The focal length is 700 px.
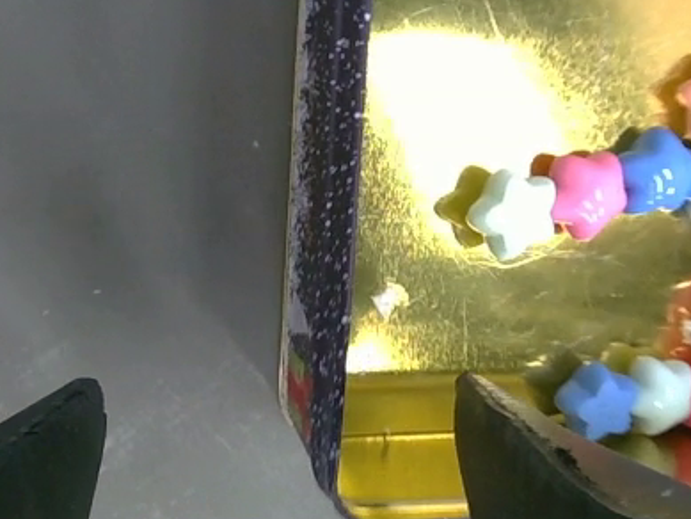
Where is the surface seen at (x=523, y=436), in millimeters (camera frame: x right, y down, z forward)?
(27, 27, 108)

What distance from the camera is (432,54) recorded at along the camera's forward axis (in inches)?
7.47

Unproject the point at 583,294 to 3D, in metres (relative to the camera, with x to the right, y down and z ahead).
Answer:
(0.071, 0.011, 0.215)

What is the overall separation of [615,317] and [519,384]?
0.117 ft

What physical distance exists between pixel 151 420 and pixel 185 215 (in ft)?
0.20

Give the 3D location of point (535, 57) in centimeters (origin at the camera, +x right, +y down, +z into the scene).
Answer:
(5.1, -5.4, 19.8)

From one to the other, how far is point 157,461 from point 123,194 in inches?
3.07

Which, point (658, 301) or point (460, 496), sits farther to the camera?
point (658, 301)

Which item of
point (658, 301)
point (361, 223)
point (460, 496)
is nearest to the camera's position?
point (460, 496)

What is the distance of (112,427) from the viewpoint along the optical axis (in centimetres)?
19.0

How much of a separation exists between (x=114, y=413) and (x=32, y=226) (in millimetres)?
57

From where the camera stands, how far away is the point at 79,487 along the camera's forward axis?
12.4 cm

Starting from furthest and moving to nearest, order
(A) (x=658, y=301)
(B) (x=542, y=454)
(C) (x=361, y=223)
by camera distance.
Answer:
(A) (x=658, y=301) > (C) (x=361, y=223) > (B) (x=542, y=454)

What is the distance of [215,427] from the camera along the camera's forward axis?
19.9 centimetres

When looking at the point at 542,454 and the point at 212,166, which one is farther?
the point at 212,166

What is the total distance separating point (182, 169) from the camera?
0.18 meters

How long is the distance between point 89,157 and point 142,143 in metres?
0.01

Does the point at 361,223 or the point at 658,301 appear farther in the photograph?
the point at 658,301

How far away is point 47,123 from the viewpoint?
0.559 ft

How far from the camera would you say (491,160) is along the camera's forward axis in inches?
7.83

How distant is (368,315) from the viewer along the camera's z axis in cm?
19.9

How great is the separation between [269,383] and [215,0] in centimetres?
10.4

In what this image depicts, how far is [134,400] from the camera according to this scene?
0.625 ft
